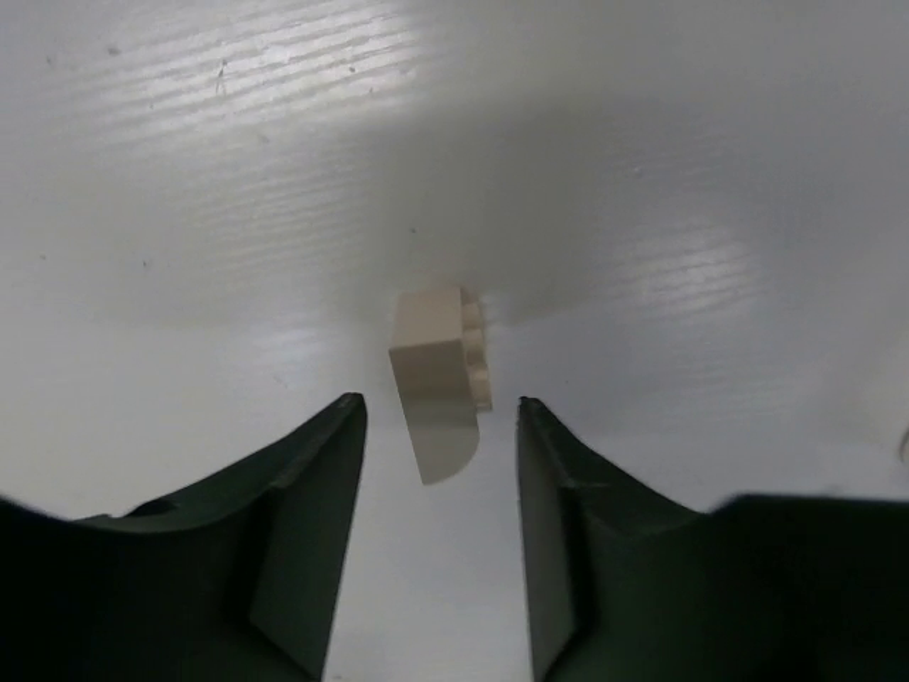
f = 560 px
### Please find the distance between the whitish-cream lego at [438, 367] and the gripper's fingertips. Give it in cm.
1.3 centimetres

